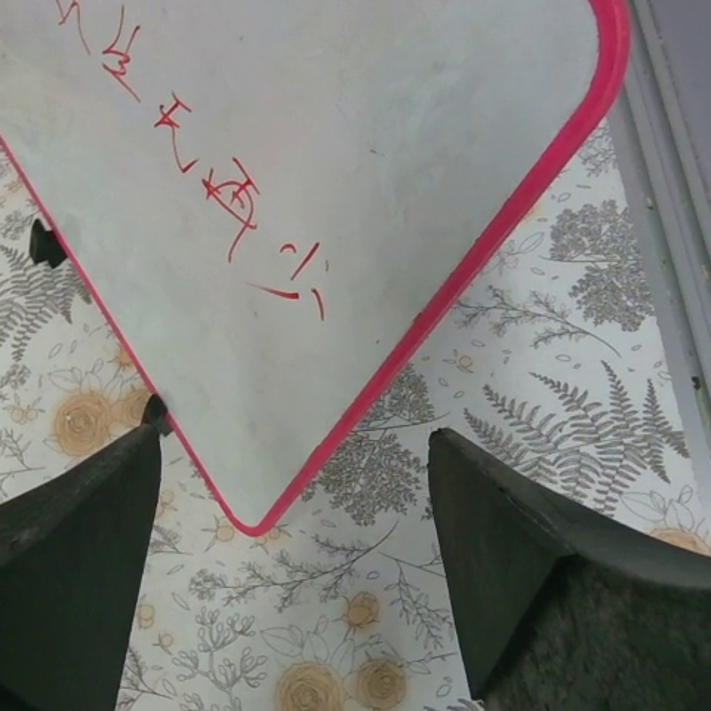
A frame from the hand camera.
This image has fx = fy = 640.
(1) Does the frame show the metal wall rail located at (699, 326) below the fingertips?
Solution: No.
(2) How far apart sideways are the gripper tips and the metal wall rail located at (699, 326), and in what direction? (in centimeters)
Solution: Best guess: 25.8 centimeters right.
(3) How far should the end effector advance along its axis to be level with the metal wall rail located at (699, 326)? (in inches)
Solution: Something like 7.8 inches.
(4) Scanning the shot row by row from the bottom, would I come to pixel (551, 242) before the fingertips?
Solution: No.
